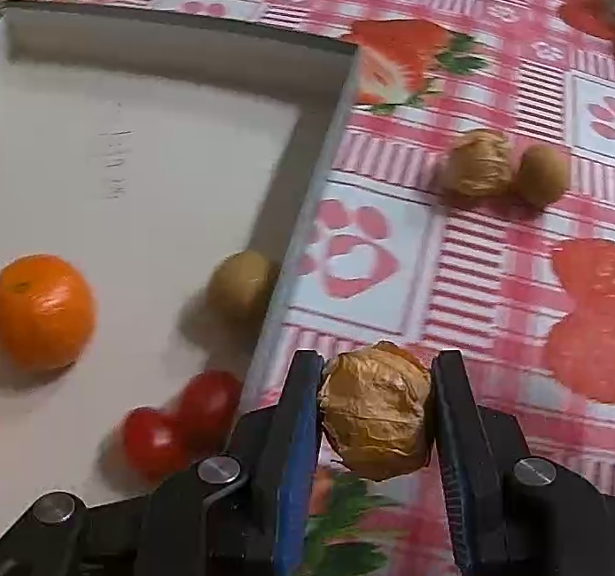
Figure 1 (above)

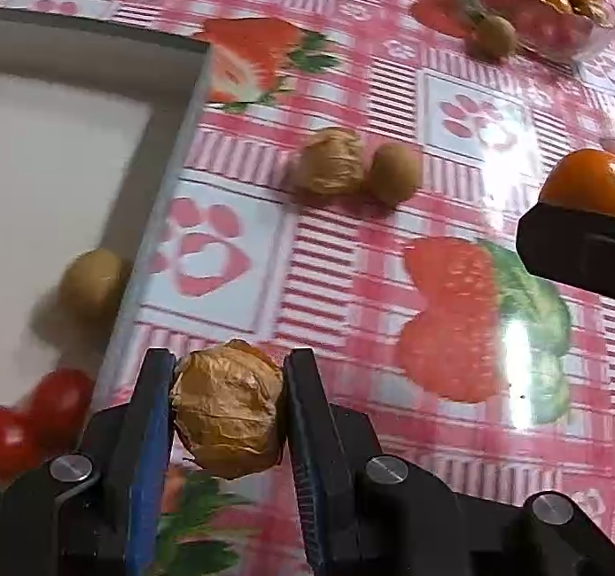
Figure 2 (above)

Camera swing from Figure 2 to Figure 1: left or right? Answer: left
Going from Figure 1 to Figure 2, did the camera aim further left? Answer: no
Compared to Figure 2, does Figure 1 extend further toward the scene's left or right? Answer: left
